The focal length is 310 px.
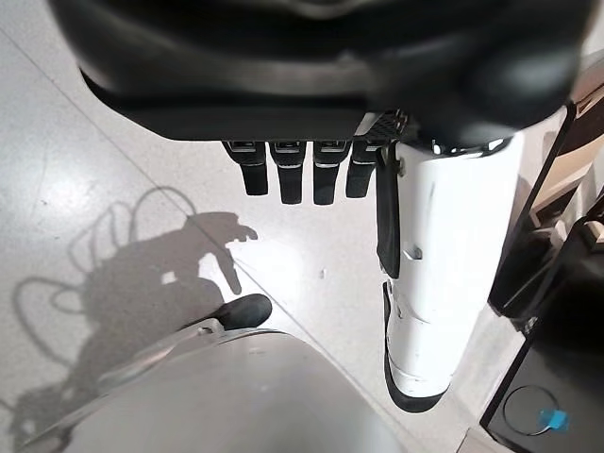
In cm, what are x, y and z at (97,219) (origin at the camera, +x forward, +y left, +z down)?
(51.6, 35.8, -0.4)

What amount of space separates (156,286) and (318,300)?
0.295 metres

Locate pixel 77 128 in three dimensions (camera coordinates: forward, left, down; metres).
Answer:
(0.514, 0.389, -0.156)

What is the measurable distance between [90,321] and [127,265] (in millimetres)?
105

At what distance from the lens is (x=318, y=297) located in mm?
601

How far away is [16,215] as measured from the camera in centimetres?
48.5

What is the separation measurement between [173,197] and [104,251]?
14.2 cm

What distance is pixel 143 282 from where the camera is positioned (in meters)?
0.529

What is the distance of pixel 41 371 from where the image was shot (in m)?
0.488

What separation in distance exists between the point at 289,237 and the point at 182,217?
0.644 ft

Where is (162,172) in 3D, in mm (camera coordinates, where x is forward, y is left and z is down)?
(545, 262, -88)

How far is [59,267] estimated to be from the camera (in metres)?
0.499

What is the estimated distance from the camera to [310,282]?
59.9cm

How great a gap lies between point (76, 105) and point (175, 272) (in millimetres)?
325

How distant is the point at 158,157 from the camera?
544 mm

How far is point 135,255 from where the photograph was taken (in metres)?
0.528

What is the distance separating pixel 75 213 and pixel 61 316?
0.169m

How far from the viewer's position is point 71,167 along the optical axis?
0.509m
